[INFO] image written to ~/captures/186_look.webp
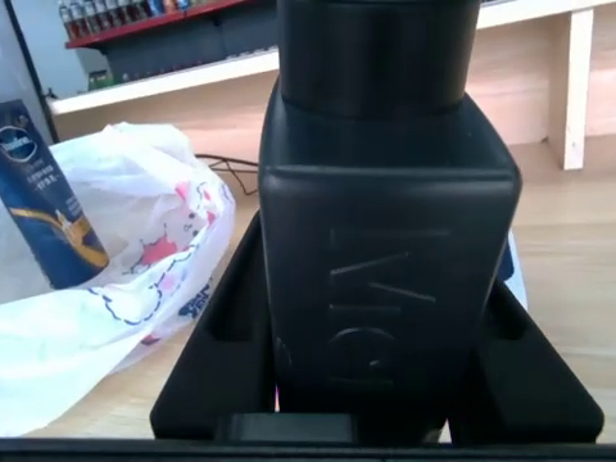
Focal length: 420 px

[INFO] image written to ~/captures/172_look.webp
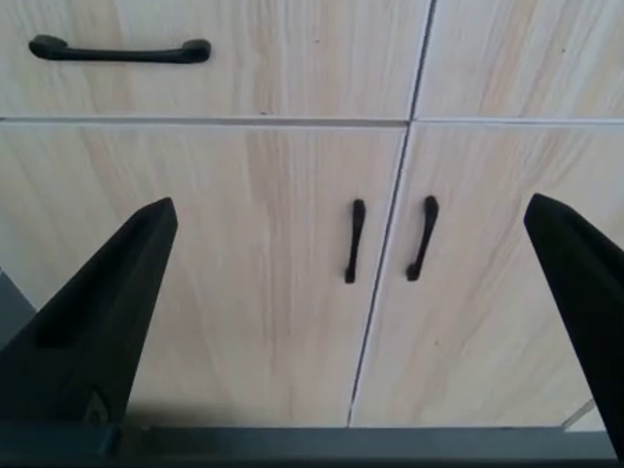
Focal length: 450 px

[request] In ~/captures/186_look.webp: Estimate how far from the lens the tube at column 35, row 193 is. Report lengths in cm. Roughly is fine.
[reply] 37
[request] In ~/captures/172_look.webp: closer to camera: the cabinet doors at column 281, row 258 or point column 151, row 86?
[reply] point column 151, row 86
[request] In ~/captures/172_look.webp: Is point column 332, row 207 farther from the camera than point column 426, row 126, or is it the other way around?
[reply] point column 332, row 207
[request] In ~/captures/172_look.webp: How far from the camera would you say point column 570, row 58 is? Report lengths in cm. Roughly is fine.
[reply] 38
